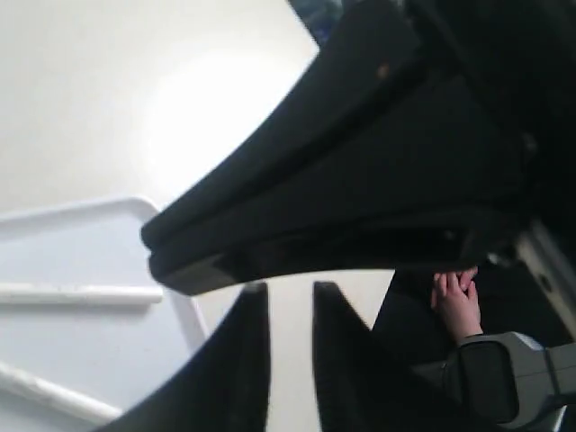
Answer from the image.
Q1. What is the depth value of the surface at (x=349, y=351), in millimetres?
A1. 81

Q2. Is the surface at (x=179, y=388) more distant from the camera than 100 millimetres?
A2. No.

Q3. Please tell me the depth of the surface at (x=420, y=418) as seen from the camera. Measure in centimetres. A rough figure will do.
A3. 6

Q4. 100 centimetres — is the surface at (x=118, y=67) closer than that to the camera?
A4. Yes.

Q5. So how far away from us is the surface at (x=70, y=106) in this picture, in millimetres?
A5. 428

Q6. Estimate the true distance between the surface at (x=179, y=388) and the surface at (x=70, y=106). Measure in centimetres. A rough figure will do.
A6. 42

